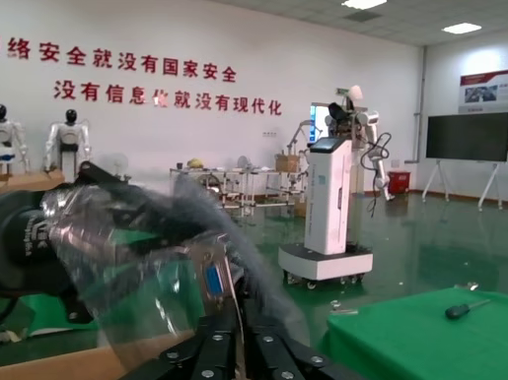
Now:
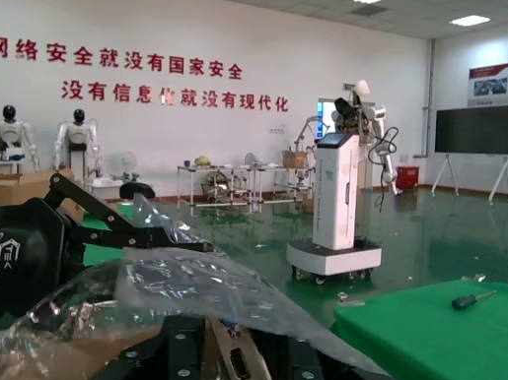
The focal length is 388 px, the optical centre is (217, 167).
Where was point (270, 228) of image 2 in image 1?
[262, 232]
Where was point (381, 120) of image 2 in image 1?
[374, 125]
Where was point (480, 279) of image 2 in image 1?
[473, 287]
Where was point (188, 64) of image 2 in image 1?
[182, 66]
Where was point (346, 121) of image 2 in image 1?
[339, 126]
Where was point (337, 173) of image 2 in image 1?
[330, 178]
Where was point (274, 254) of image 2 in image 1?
[266, 258]
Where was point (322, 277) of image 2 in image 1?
[313, 281]
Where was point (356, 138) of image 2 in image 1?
[349, 143]
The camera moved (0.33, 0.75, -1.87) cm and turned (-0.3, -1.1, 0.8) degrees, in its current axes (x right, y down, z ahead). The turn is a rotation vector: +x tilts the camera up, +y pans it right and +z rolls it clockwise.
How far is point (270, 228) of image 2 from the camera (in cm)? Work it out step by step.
Same point in image 1: (262, 232)
Lens distortion: small
Corrected for the turn = (262, 232) rotated by (0.3, 1.1, -0.8) degrees = (270, 229)
Shift in y = 229 - 228 = 1 px, too small to triangulate
Estimated depth ~ 513.7 cm
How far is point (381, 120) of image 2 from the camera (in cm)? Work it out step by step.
Same point in image 1: (374, 125)
Lens distortion: small
Corrected for the turn = (374, 125) rotated by (0.3, 1.1, -0.8) degrees = (382, 120)
Shift in x = 382 - 381 = 1 px, too small to triangulate
Estimated depth ~ 308.4 cm
